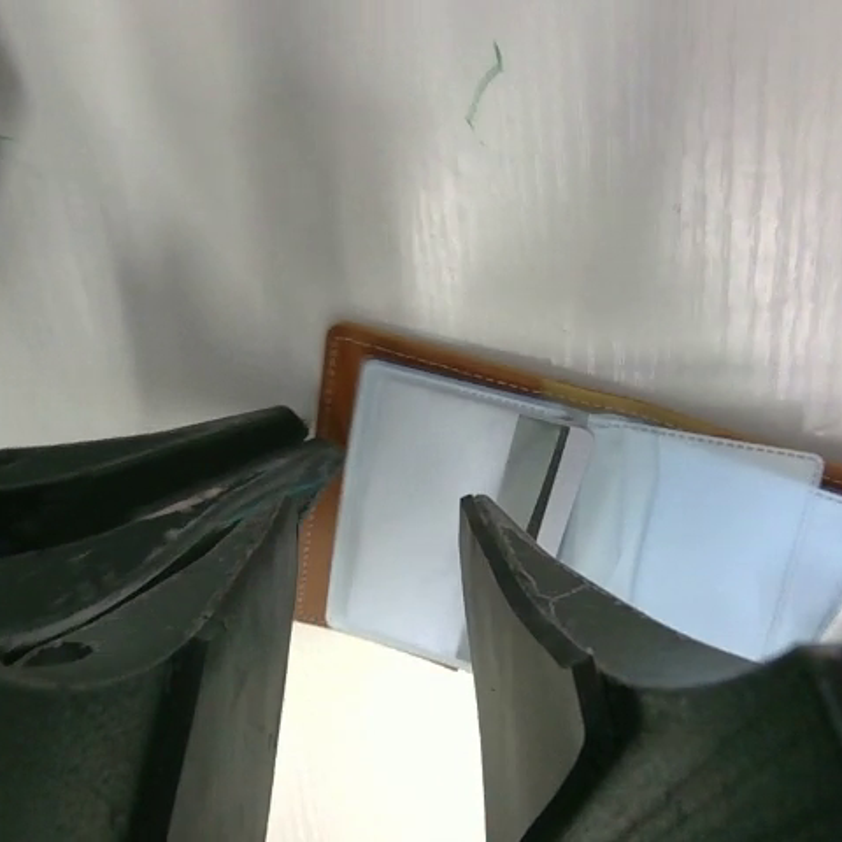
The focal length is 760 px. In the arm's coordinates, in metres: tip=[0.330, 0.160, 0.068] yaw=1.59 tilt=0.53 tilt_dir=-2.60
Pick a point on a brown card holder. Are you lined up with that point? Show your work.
Brown card holder: pixel (358, 342)
Where the gripper would land: (442, 394)
Error right in the picture: about -0.024 m
Error up in the picture: about 0.012 m
Picture right, in the arm's axes = (cos(yaw), sin(yaw)) = (cos(1.59), sin(1.59)) = (-0.019, 1.000)
Picture up, in the arm's axes = (-sin(yaw), cos(yaw)) = (-1.000, -0.019)
Move = error right * picture right + error up * picture up = -0.024 * (-0.019, 1.000) + 0.012 * (-1.000, -0.019) = (-0.012, -0.024) m
Target = tip + move = (0.330, 0.160) + (-0.012, -0.024) = (0.318, 0.136) m
Length of the move = sqrt((-0.012)^2 + (-0.024)^2) = 0.027 m
Lined up (within 0.02 m)? 0.027 >= 0.02, so no
